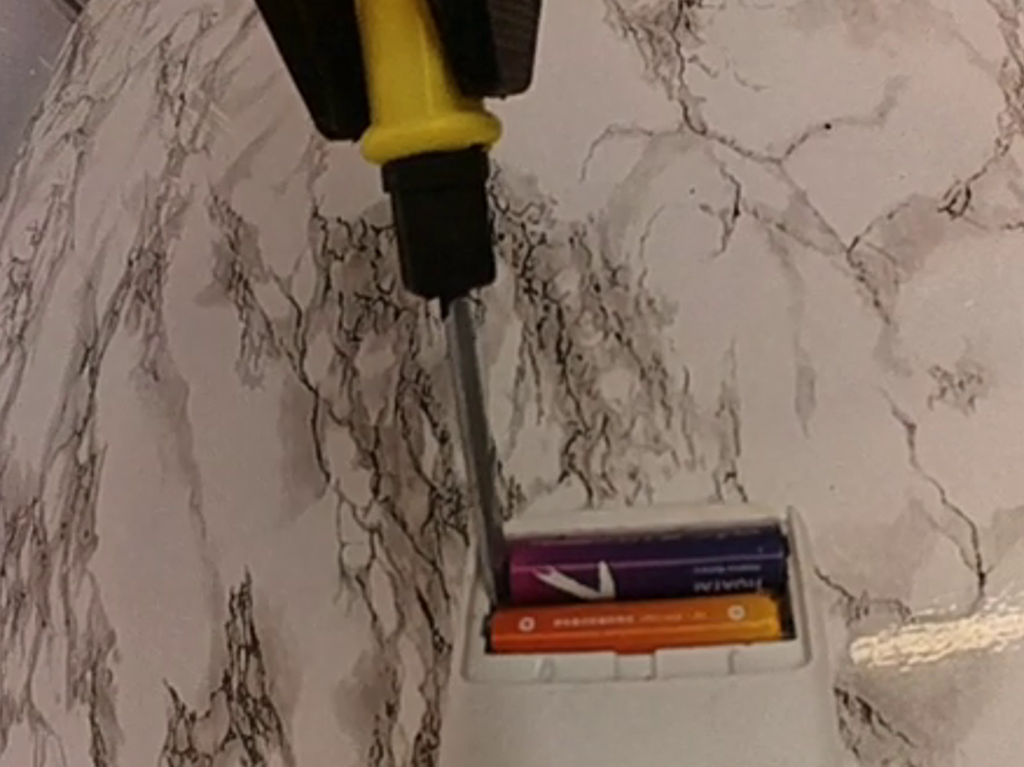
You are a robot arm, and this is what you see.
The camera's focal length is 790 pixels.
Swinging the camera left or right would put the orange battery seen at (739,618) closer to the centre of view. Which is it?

Right

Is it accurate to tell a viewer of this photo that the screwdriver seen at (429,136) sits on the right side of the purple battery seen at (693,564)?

No

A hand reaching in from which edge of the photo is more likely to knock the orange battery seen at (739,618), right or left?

Right

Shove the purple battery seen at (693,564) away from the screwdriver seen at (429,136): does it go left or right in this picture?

Right

